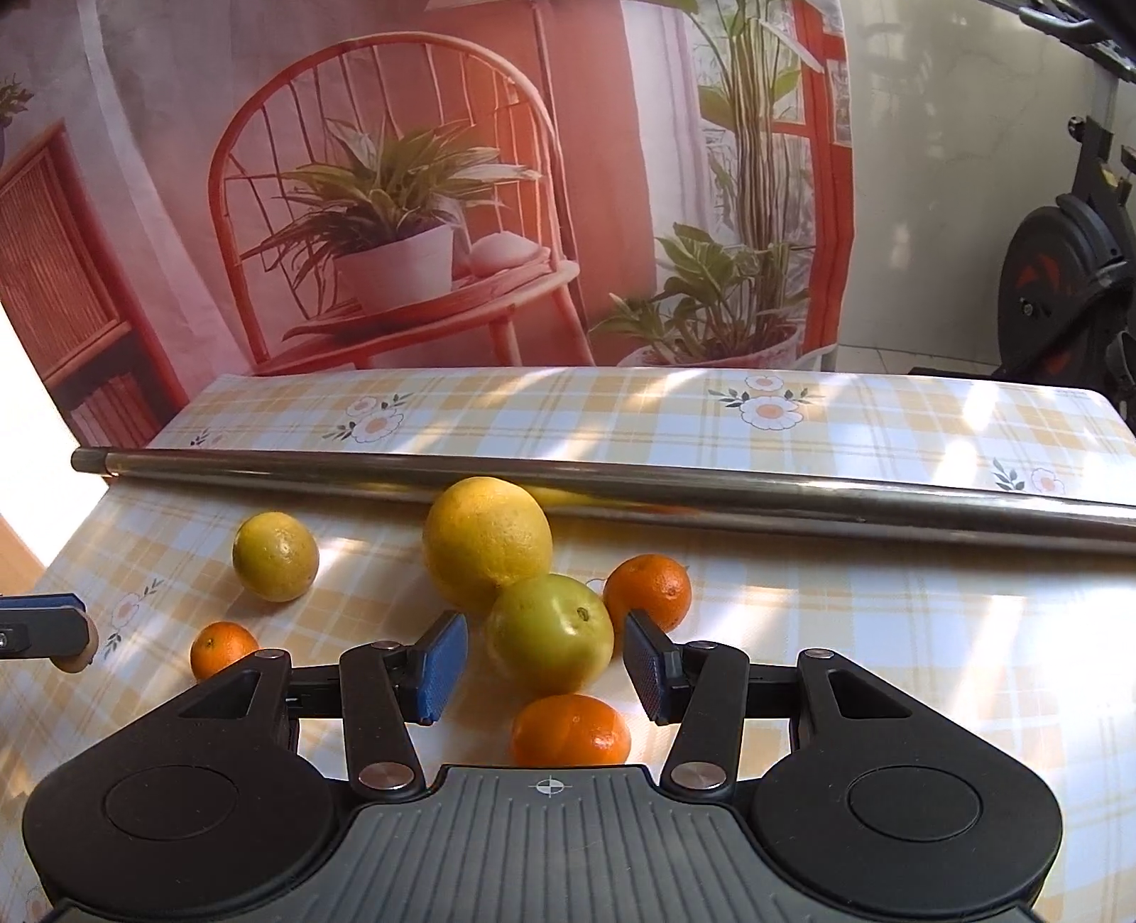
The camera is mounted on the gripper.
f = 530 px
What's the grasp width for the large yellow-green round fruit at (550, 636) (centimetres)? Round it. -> 5 cm
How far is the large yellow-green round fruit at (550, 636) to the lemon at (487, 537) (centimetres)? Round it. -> 5 cm
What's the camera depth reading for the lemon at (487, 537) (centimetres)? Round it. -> 21 cm
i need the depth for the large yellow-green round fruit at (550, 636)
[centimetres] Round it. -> 18 cm
